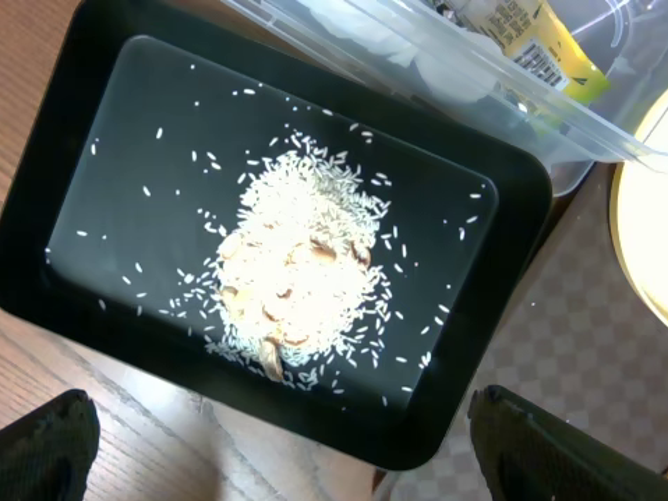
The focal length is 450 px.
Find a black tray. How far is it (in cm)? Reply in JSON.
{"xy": [151, 62], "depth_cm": 27.5}
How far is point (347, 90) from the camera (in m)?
0.252
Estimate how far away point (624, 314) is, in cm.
27.8
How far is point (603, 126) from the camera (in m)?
0.172
